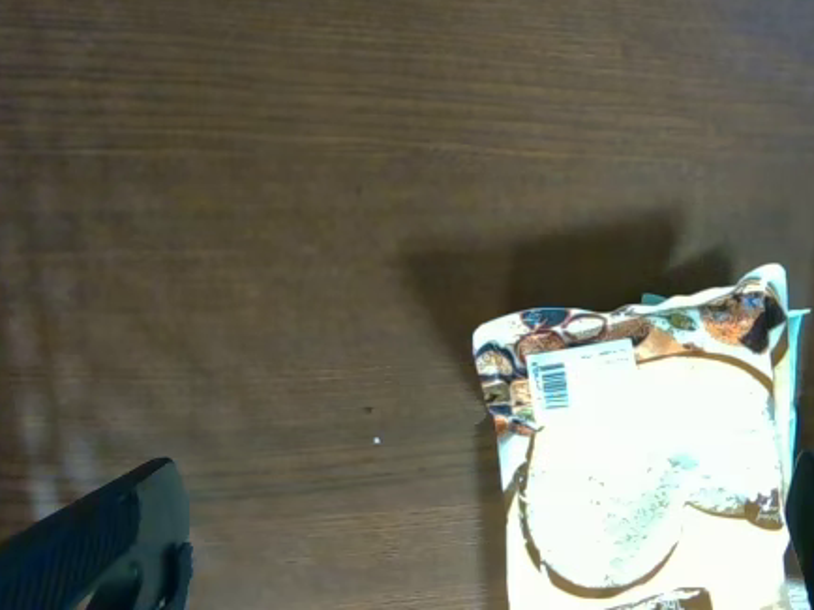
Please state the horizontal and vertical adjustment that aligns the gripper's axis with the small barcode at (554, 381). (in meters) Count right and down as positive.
[0.029, 0.095]
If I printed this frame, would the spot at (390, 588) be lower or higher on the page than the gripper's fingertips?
lower
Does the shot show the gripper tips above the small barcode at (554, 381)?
no
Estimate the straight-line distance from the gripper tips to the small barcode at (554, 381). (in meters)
0.187
